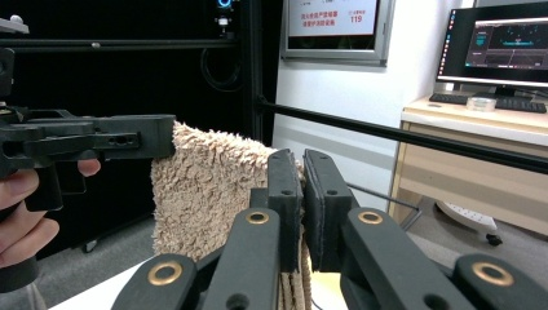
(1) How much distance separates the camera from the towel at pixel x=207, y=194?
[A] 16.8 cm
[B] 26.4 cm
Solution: A
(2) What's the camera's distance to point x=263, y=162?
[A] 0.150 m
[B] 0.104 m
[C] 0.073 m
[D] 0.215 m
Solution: A
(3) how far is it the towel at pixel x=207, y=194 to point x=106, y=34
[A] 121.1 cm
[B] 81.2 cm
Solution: A
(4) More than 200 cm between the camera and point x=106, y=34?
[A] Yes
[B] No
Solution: B
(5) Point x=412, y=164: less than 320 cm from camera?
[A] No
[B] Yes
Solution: B
